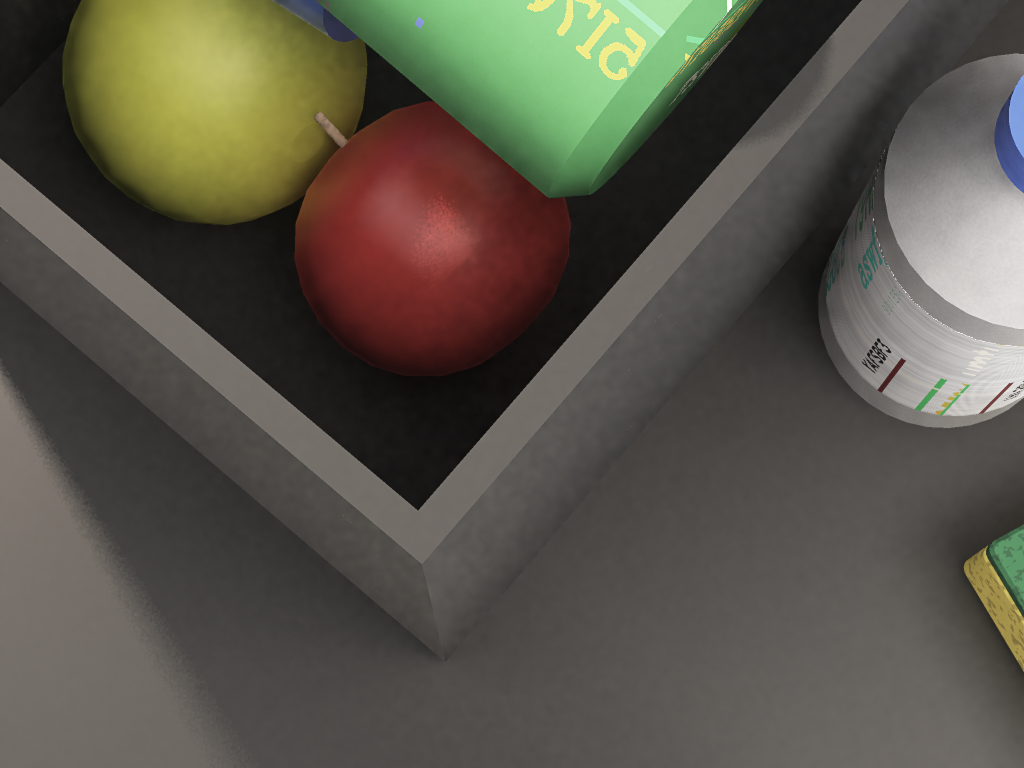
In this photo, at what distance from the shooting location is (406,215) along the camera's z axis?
500 millimetres

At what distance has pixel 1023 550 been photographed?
52.8cm

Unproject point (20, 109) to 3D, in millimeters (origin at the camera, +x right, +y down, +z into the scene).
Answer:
(-136, -76, 586)

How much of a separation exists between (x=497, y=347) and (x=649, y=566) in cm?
7.9

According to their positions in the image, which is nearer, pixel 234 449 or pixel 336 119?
pixel 234 449

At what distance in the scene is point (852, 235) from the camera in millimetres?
521

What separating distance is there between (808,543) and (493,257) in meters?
0.12

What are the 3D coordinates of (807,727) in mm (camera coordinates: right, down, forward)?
(77, 89, 551)

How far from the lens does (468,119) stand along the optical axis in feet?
1.42

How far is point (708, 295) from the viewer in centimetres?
47.8

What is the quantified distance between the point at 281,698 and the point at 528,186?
150mm

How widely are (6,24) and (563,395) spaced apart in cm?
23.4

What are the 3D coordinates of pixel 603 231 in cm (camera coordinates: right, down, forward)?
(2.5, -4.2, 57.9)

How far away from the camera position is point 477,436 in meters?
0.56

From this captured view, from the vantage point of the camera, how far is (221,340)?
57.1 centimetres

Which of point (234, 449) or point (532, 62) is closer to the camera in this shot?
point (532, 62)

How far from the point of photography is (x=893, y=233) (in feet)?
1.56

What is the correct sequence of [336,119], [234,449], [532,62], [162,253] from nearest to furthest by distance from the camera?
1. [532,62]
2. [234,449]
3. [336,119]
4. [162,253]

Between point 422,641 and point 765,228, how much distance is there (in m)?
0.15

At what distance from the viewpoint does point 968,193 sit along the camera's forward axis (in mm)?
457

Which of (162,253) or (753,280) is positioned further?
(162,253)

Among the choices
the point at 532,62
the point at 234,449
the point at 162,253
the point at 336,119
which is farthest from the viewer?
the point at 162,253

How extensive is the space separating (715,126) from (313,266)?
5.24 inches
